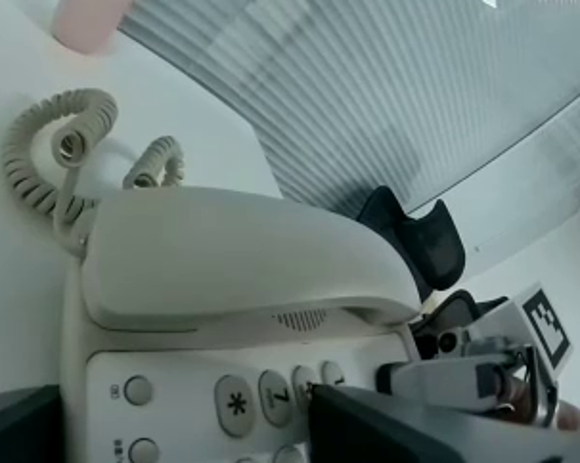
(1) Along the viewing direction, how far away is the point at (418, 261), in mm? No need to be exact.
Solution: 997mm.
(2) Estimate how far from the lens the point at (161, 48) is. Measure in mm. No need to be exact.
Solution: 374mm.
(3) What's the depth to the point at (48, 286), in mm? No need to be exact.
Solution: 96mm.
